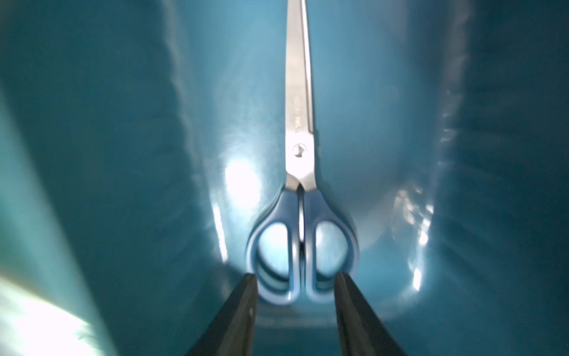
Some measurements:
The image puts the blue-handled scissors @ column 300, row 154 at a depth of 113 millimeters.
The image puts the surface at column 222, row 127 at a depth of 111 millimeters.
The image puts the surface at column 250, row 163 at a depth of 117 millimeters.
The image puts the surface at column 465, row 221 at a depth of 115 millimeters.
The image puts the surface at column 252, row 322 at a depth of 93 millimeters.
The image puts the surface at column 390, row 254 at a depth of 132 millimeters.
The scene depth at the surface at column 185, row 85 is 105 millimeters.
